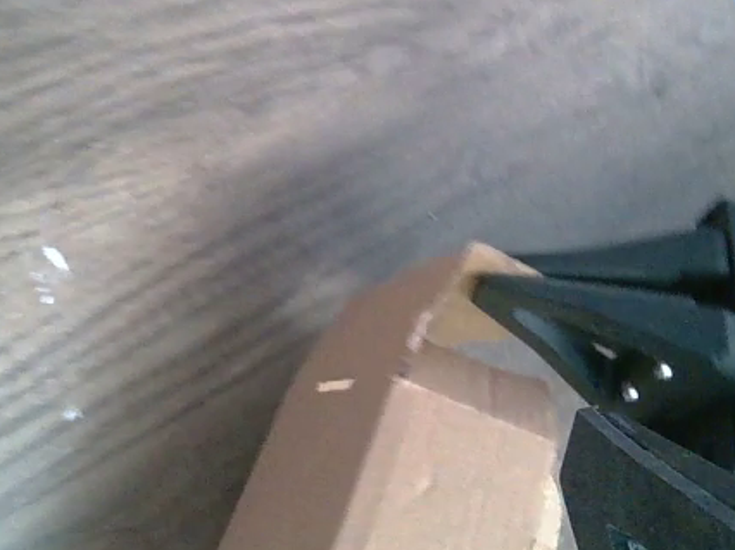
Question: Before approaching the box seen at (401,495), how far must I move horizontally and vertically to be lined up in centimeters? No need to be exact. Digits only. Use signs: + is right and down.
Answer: [+4, +8]

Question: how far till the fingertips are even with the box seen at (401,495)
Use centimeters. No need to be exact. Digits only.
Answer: 7

